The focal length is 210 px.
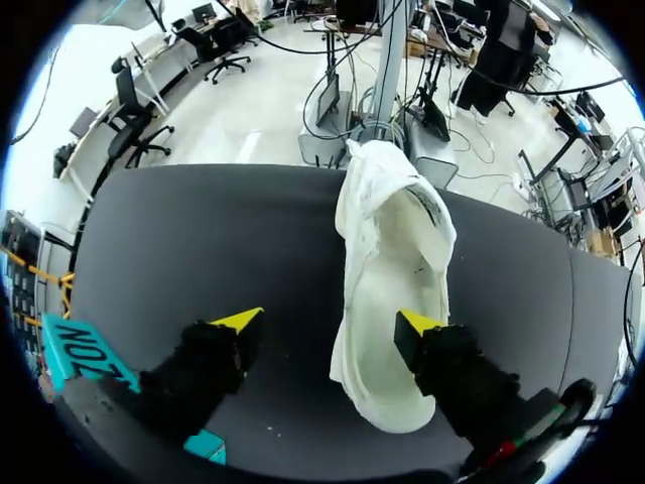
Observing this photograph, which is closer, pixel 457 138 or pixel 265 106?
pixel 457 138

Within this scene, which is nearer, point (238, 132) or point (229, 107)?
point (238, 132)

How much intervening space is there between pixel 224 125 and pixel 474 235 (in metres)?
1.89

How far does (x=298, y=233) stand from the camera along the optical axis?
0.833 ft

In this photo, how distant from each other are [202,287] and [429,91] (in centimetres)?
131.2

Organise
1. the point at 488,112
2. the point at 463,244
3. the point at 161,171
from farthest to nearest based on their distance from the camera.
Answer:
the point at 488,112
the point at 161,171
the point at 463,244

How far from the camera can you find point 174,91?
2.02 meters

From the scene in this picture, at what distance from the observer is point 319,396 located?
0.18 metres

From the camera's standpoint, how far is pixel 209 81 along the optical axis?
191.1 cm

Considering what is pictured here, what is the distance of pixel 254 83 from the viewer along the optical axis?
1.71 metres

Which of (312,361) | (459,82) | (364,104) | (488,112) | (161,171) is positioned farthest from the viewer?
(459,82)

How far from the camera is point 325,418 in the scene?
0.17m

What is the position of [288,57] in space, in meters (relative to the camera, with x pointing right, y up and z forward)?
(-0.485, 2.254, 1.932)

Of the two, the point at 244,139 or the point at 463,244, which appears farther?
the point at 244,139

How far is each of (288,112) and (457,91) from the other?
4.841 ft

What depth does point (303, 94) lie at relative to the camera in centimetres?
155.3

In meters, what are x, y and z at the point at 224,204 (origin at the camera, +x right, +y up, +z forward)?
(-0.147, 0.047, 0.276)

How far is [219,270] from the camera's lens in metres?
0.24

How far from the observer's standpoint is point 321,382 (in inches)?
7.53

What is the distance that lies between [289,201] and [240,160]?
1255 millimetres

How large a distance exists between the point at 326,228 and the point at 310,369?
16.4 centimetres

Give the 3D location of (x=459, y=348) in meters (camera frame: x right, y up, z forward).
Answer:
(0.050, -0.042, 0.061)

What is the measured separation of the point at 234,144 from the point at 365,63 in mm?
1830
